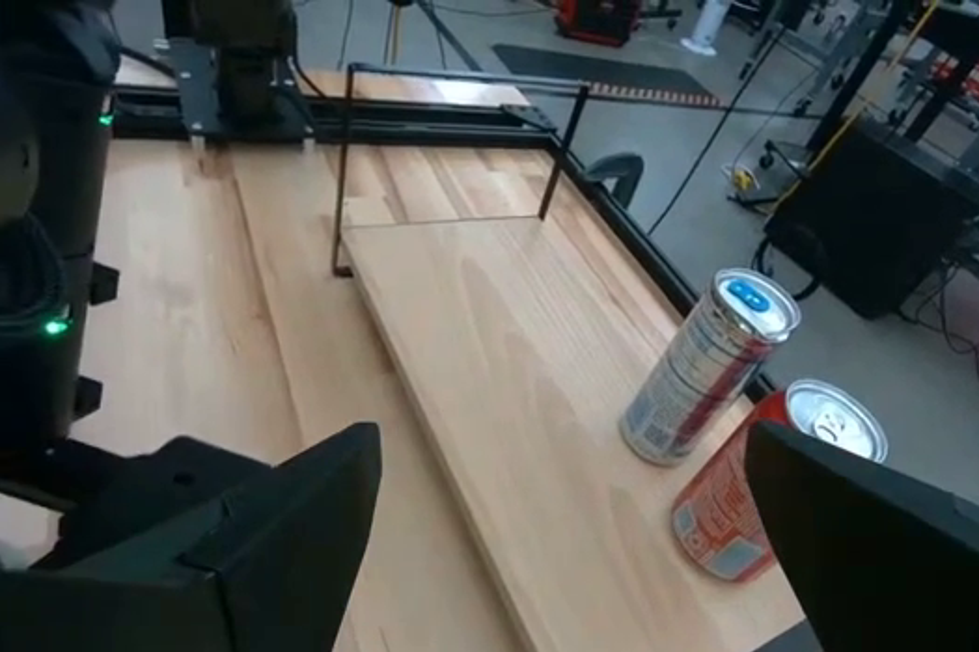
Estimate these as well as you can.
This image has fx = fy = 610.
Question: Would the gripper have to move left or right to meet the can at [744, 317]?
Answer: right

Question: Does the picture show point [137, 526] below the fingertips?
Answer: yes

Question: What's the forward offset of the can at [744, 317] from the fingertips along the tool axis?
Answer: 21 cm

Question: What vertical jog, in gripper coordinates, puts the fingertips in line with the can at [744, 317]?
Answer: 5 cm down

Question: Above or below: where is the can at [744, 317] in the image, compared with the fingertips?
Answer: above

